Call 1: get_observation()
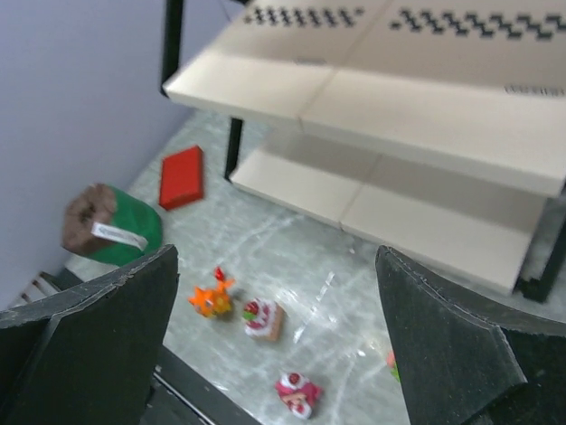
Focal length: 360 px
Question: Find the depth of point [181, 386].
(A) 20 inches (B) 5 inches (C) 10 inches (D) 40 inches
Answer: A

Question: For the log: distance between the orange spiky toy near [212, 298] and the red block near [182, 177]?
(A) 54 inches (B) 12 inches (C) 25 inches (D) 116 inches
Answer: B

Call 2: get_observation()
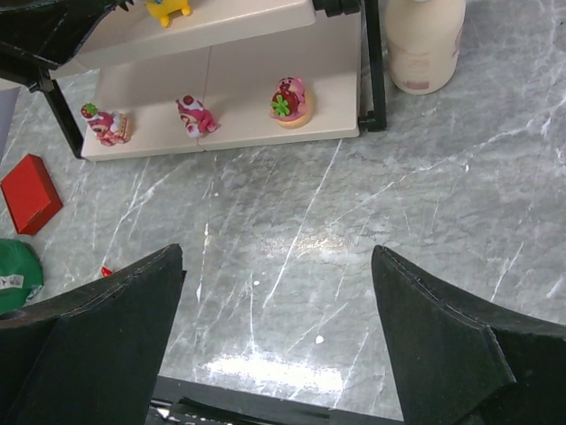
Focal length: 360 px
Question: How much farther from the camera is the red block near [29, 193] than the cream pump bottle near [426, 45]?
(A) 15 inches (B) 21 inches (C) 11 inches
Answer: C

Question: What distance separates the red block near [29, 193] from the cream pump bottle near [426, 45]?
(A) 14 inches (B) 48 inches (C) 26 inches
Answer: C

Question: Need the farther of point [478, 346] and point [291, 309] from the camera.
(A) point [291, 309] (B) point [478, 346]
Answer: A

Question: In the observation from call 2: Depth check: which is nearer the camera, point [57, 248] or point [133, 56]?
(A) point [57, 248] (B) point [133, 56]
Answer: B

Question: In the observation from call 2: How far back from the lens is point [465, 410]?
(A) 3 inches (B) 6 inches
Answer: A

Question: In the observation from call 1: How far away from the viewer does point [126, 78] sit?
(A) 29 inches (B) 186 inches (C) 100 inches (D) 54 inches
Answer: A

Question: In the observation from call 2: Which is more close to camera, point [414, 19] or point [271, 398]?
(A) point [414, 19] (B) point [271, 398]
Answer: A

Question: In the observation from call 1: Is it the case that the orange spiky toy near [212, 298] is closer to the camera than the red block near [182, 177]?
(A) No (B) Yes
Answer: B

